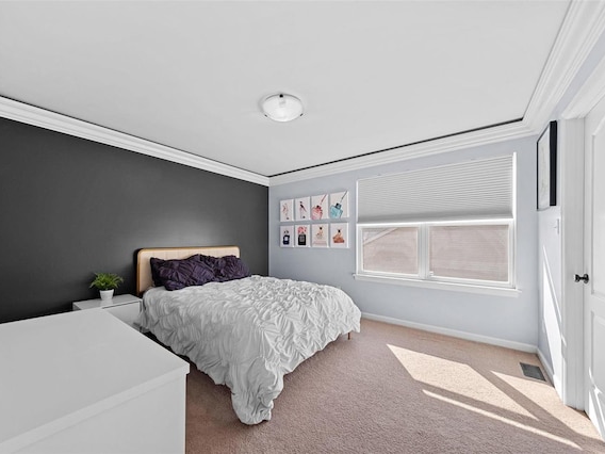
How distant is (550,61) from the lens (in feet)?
6.27

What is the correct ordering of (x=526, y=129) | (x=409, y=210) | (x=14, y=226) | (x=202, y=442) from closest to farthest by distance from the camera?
(x=202, y=442), (x=14, y=226), (x=526, y=129), (x=409, y=210)

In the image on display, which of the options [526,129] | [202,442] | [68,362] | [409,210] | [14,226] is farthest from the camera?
[409,210]

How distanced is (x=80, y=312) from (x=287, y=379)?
5.56 ft

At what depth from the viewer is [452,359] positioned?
2.74m

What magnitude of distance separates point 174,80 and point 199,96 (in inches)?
10.0

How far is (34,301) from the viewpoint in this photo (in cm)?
245

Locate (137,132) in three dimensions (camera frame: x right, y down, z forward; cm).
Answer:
(-192, -110, 300)

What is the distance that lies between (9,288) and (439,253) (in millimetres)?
4615

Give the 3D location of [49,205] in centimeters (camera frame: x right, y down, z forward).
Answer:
(-254, -22, 255)

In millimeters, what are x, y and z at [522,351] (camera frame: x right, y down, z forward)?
(2351, 1332, 2954)

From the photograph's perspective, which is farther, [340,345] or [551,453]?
[340,345]

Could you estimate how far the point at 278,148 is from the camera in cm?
356

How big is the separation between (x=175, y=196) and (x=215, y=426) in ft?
9.41

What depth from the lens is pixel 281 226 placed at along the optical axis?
4.99 m

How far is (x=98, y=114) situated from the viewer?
2567mm

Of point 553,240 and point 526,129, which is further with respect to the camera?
point 526,129

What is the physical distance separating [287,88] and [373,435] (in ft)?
8.49

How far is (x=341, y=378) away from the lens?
2.36 meters

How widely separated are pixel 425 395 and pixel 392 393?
0.83 ft

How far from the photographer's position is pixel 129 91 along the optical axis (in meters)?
2.16

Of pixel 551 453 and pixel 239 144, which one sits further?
pixel 239 144

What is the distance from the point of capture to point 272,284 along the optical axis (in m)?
3.41
